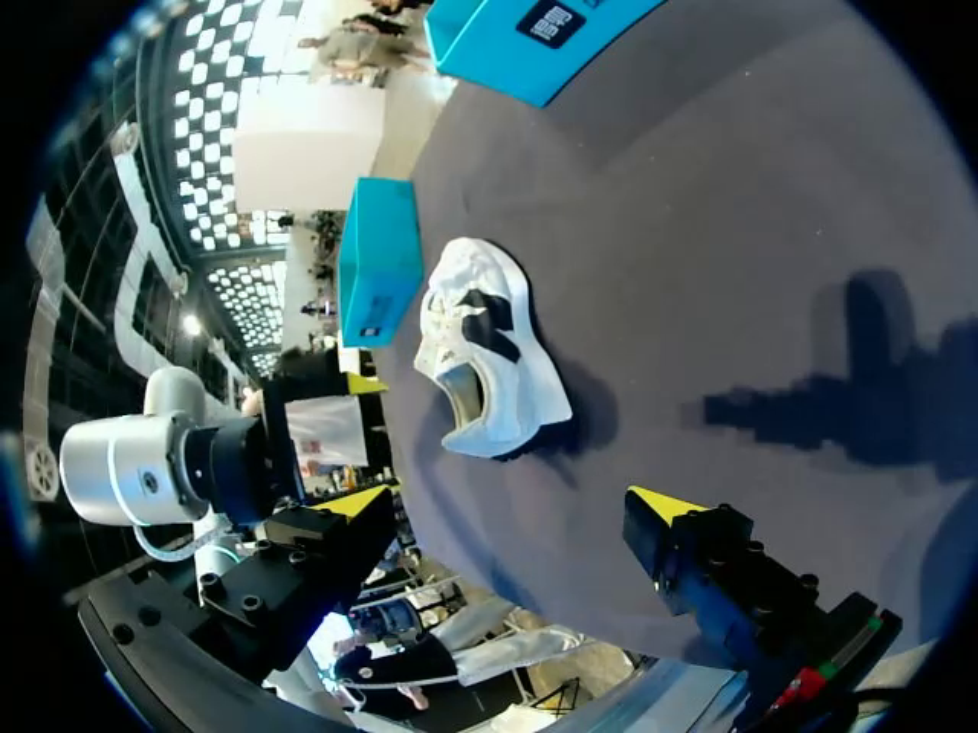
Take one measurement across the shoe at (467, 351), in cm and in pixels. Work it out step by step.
Real size ≈ 13.4 cm
Opposite edges: (417, 369), (532, 329)
Apparent size = √((532 - 417)² + (369 - 329)²) = 122 px
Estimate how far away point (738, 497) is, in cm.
18.1
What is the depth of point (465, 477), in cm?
54.9
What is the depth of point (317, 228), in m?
5.876
